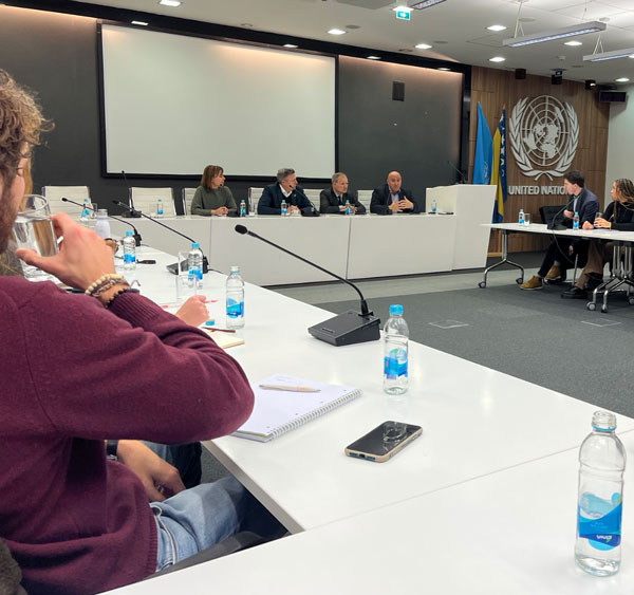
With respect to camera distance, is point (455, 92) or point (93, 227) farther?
point (455, 92)

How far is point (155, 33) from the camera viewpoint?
7.40 metres

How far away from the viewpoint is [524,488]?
3.41 ft

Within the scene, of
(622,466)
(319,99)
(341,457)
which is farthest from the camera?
(319,99)

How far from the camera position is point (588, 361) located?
13.5 ft

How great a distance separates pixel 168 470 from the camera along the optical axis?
56.4 inches

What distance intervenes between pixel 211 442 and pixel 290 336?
857mm

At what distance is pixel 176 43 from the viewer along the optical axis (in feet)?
24.8

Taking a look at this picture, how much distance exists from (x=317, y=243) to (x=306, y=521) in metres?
5.94

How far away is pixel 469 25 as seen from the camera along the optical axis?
7562 millimetres

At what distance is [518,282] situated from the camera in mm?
7262

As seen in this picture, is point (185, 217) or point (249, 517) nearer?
point (249, 517)

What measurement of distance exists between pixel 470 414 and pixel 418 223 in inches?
244

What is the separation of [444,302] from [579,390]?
102 inches

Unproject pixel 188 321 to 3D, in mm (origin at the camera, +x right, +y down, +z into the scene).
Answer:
(-362, 69, 1773)

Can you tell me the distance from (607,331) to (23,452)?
4998mm

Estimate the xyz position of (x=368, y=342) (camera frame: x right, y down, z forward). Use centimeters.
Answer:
(17, 15, 203)

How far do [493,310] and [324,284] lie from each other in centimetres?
200

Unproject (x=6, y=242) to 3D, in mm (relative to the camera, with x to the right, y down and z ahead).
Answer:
(-436, -77, 884)

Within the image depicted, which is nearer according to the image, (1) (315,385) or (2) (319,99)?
(1) (315,385)

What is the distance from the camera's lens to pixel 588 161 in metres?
11.8

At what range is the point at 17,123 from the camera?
0.85 meters

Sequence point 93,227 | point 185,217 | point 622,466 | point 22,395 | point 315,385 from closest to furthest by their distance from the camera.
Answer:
point 22,395 < point 622,466 < point 315,385 < point 93,227 < point 185,217
